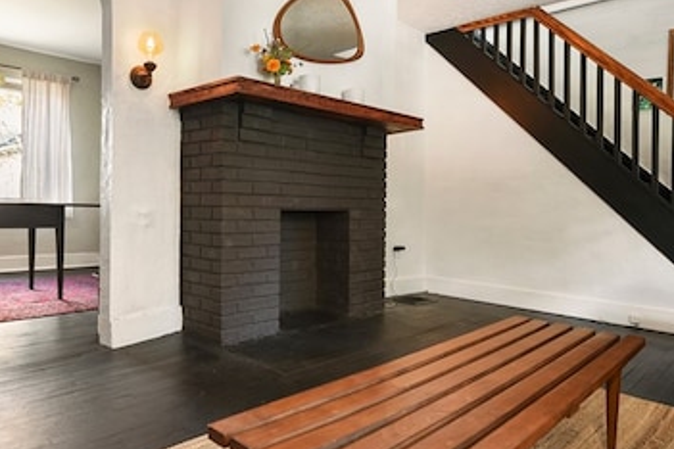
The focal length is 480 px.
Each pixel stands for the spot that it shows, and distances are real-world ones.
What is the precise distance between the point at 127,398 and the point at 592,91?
452 cm

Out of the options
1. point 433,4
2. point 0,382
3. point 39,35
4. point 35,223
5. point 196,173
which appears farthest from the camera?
point 39,35

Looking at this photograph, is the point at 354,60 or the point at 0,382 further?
the point at 354,60

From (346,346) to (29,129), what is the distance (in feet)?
16.2

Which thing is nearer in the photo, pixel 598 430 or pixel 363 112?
pixel 598 430

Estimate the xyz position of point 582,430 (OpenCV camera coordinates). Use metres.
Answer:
(0.91, 0.77, 1.96)

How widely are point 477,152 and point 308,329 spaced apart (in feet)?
7.96

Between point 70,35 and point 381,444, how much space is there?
19.1 feet

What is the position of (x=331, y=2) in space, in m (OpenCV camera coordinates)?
(-0.06, -1.61, 3.33)

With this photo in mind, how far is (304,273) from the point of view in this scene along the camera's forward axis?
149 inches

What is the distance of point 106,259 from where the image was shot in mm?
2695

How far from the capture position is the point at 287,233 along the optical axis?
3609mm

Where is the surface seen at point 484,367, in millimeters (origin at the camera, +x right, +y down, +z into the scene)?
(437, 427, 1537)

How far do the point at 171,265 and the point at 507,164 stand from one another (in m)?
3.05

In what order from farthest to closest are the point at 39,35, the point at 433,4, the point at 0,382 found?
the point at 39,35
the point at 433,4
the point at 0,382

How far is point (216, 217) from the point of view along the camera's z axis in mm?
2820

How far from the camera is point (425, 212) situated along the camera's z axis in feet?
16.2

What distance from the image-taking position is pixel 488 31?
4.91 m

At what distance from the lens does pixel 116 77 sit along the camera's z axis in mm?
2645

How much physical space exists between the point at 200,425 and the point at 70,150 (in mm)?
5239

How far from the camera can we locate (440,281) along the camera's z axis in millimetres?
4843

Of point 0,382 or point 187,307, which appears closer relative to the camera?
point 0,382

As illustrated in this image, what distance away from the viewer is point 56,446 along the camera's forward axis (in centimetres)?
161
